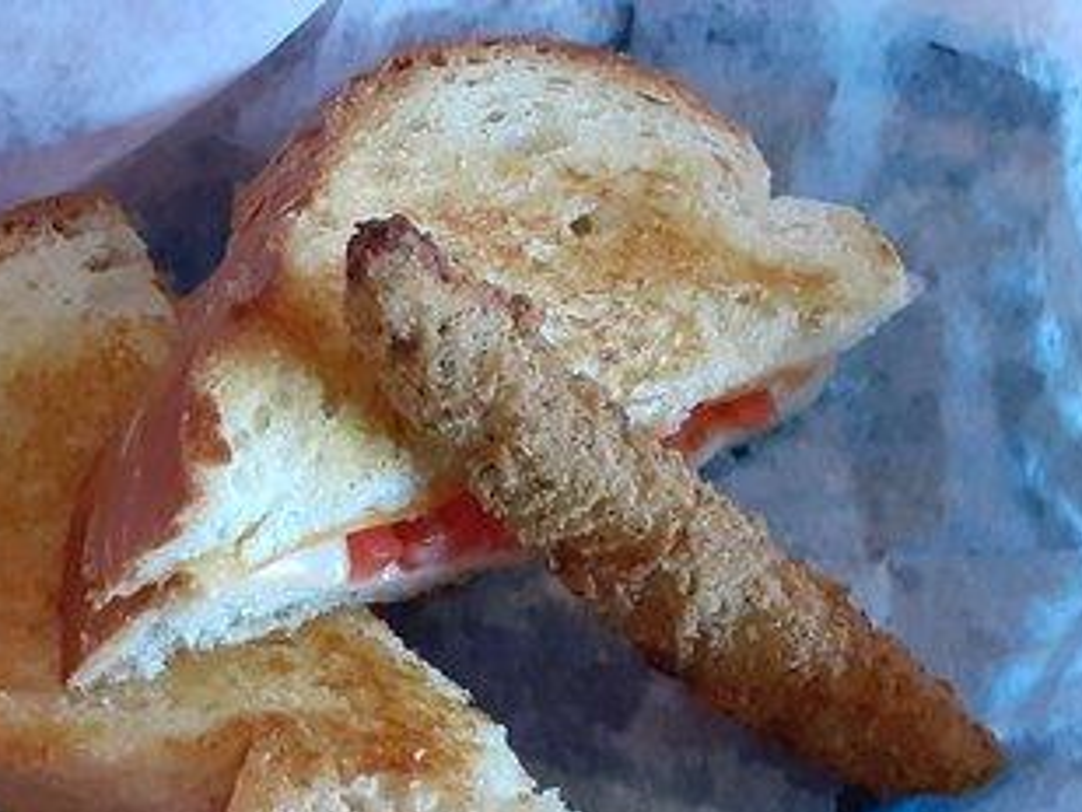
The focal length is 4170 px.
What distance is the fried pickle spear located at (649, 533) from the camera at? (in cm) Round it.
56 centimeters.
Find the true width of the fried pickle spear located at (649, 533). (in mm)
22 millimeters.
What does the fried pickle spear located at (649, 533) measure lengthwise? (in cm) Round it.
11 centimeters.
